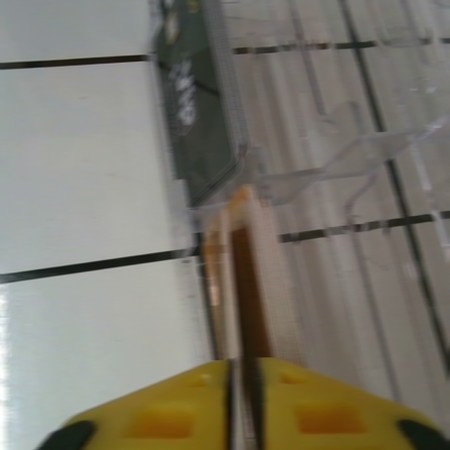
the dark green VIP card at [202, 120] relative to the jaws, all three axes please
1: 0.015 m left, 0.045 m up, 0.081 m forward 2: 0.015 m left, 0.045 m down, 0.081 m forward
1
